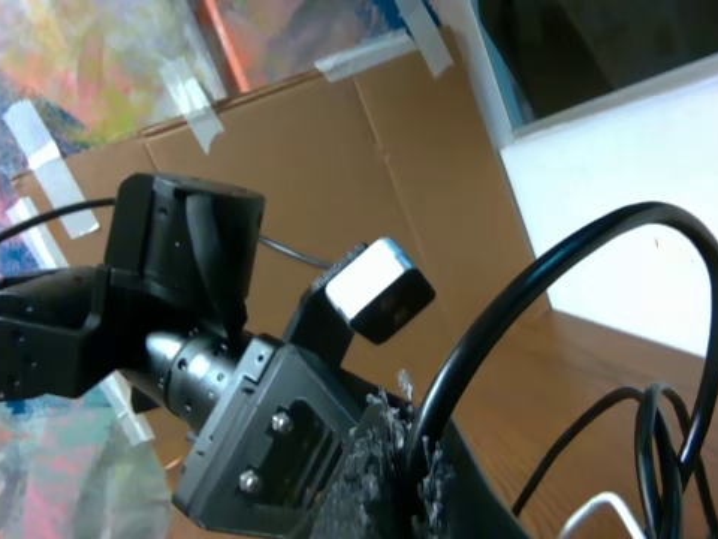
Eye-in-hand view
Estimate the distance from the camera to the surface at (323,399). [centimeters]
The camera is 17cm from the surface at (323,399).
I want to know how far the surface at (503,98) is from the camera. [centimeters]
Maybe 94cm.
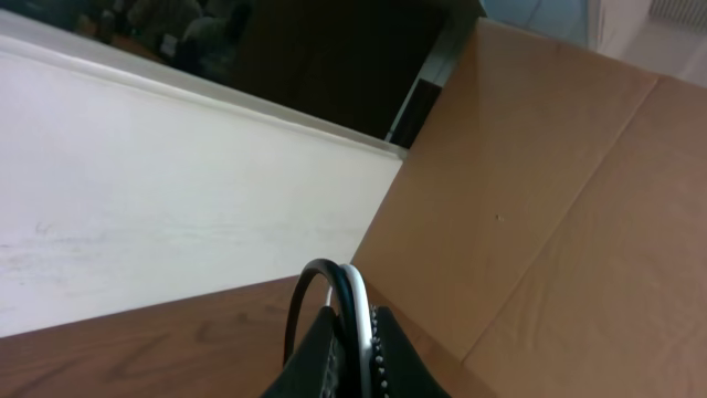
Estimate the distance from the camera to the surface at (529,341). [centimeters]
The camera is 83cm from the surface at (529,341).
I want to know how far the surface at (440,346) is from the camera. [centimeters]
Maybe 94cm.
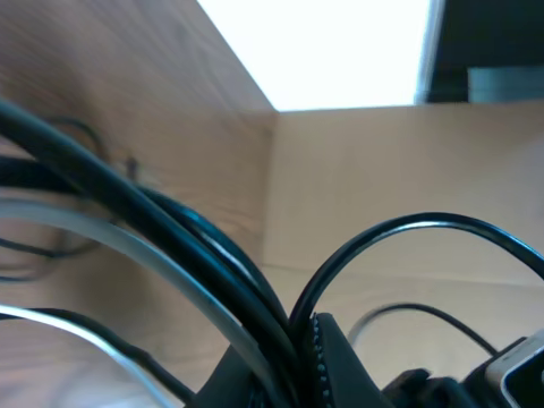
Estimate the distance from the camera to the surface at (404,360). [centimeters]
The camera is 79cm from the surface at (404,360).
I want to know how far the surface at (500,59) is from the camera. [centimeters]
Maybe 79cm.
